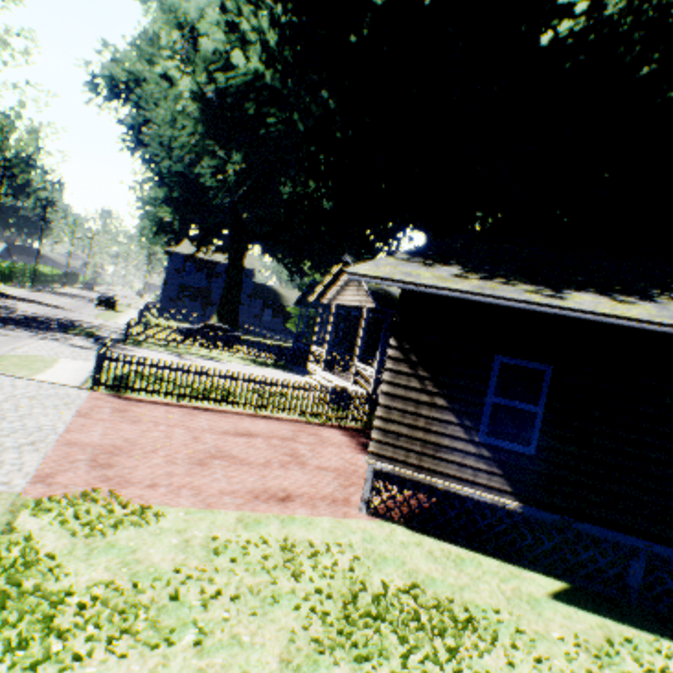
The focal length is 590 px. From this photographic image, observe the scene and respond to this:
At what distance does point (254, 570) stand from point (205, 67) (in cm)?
1531

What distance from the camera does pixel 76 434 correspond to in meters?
13.6

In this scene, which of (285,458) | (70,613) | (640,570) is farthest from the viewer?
(285,458)

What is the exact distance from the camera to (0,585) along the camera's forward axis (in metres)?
6.74

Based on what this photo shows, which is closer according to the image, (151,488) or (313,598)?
(313,598)

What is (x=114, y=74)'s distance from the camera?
146 ft

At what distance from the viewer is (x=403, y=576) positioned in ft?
28.5

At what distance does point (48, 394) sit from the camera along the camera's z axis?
1719cm

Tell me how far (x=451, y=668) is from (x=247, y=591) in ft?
8.86

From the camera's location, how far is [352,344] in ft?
139

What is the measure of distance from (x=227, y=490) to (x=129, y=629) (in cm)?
529

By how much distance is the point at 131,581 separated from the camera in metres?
7.30

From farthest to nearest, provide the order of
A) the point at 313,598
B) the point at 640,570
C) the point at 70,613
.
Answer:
the point at 640,570
the point at 313,598
the point at 70,613

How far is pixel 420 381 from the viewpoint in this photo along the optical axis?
1100 cm

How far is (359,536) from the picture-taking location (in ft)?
33.2

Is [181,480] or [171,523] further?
[181,480]

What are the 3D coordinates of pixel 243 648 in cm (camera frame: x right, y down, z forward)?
(-95, 331, 623)

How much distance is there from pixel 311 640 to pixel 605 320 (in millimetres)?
5918

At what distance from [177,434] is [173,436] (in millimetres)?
258

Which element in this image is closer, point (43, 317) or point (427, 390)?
point (427, 390)

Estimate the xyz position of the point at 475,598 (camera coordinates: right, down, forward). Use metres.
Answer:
(2.06, 3.87, 8.30)

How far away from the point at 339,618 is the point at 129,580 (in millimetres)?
2579

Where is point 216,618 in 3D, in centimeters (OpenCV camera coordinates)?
(-133, 322, 672)
